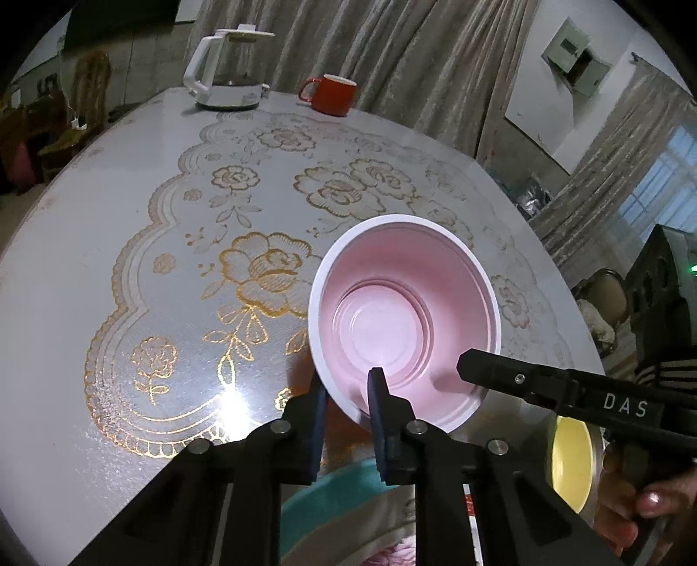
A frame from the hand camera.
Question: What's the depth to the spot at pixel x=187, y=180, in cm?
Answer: 23.5 cm

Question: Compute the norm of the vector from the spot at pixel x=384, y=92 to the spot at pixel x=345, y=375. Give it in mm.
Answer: 1858 mm

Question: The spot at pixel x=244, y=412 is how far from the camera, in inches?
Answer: 5.7 in

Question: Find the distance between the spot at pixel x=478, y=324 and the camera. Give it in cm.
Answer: 15.4 cm

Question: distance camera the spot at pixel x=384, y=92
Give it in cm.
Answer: 133.1 cm

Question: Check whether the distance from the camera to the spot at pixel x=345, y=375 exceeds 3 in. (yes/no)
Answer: yes

